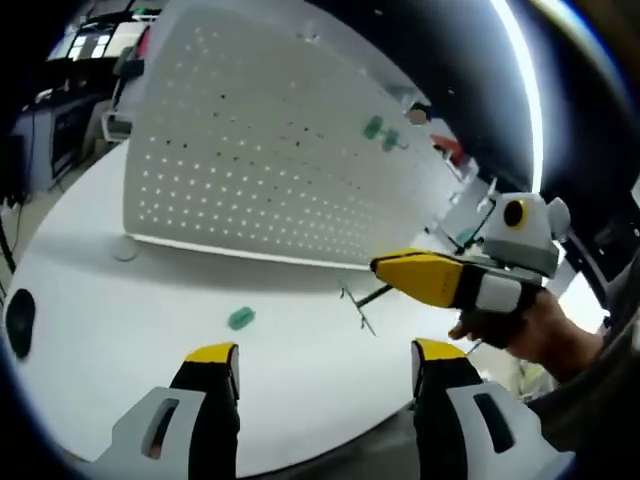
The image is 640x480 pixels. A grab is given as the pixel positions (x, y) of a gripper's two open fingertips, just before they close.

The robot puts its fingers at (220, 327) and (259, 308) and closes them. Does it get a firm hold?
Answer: Yes

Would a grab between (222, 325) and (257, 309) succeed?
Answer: Yes

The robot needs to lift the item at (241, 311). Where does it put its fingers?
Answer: [[215, 327], [263, 308]]

